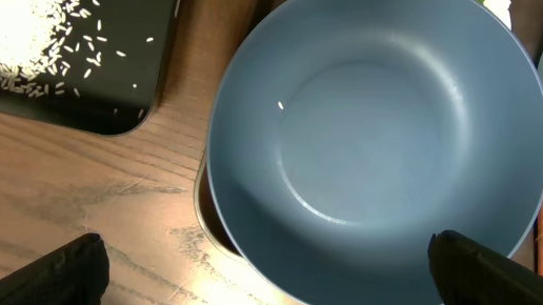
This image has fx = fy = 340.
1. Looking at this frame, how far are the fingertips from the dish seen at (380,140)?
17.1cm
